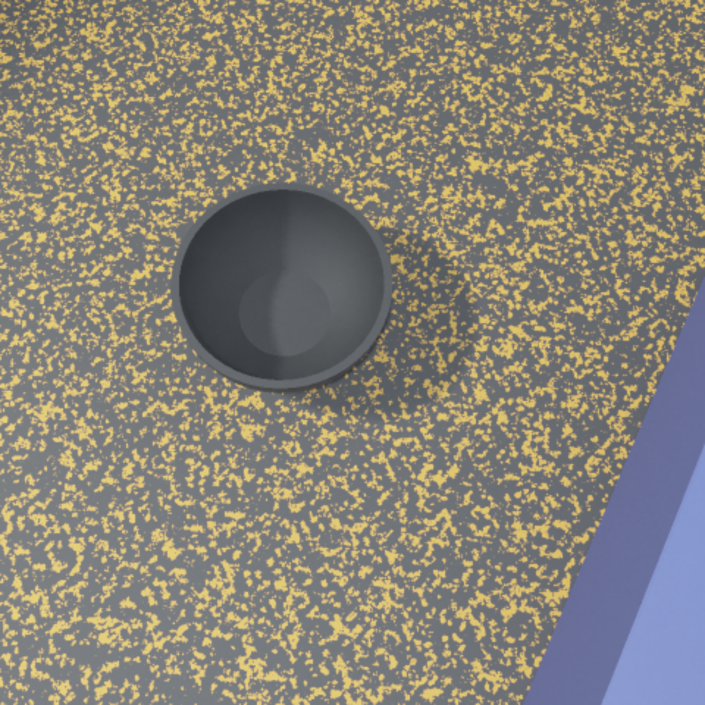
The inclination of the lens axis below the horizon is 72 deg.
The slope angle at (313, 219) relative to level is 67 deg.
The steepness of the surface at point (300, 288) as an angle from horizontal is 0 deg.
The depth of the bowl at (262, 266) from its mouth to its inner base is 3.9cm.
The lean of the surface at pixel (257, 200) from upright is 7 deg.
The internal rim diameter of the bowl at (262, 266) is 9.0cm.
